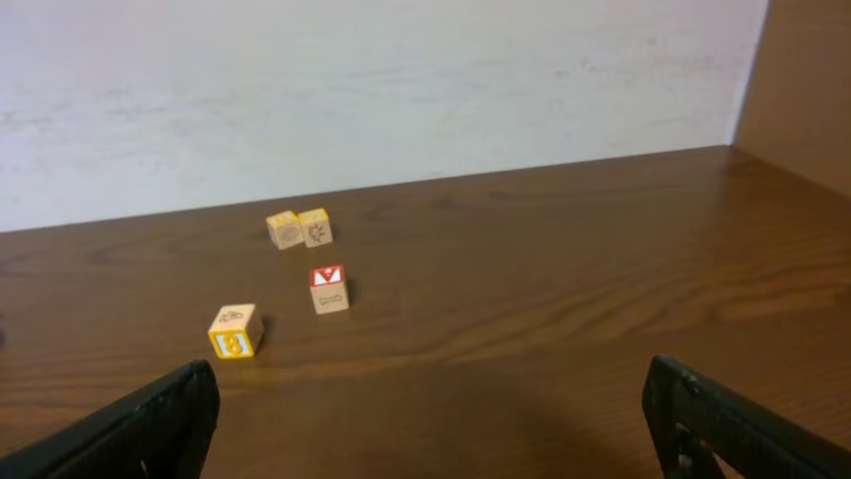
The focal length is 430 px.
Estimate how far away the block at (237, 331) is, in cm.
33.3
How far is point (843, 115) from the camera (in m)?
0.494
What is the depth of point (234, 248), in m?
0.501
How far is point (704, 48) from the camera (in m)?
0.577
